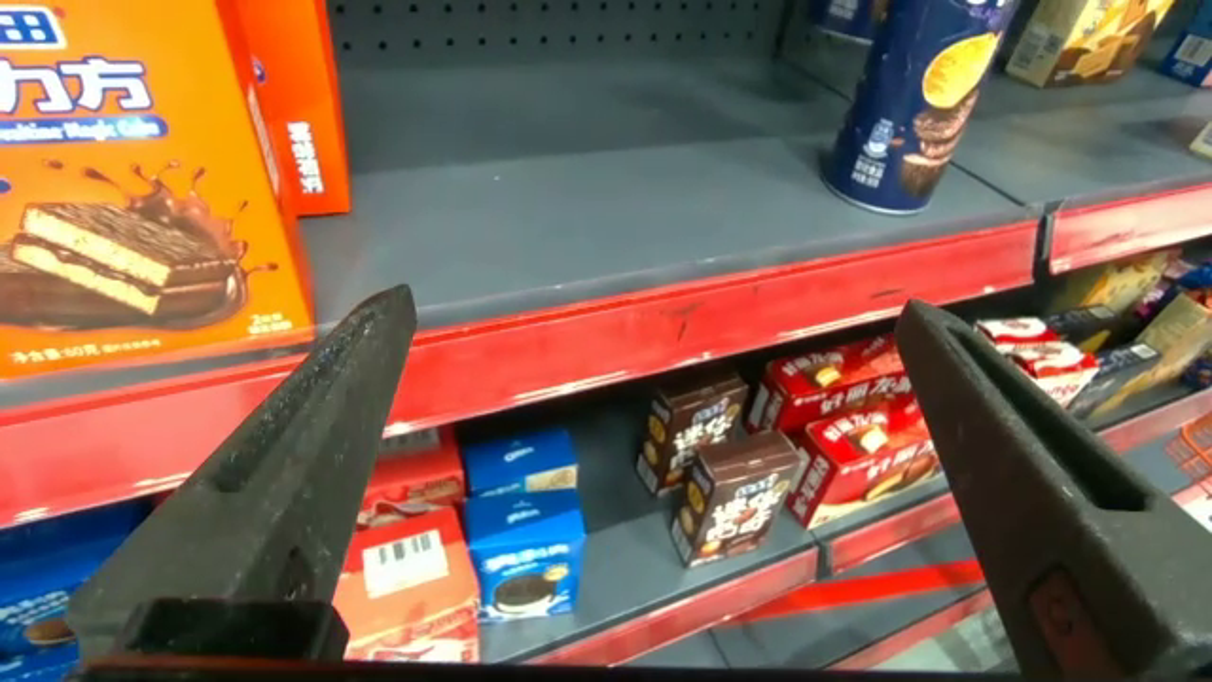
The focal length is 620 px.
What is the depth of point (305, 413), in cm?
9.1
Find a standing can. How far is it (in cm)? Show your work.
Position in the image: (906, 124)
Opposite edges: (863, 72), (970, 117)
Size in the image = √((970 - 863)² + (117 - 72)²) = 116 px
Physical size ≈ 6.4 cm
Depth = focal length × physical size / size in the image = 620 × 6.4 / 116 = 34.2 cm
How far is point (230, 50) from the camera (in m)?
0.170
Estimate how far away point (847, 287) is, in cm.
35.0
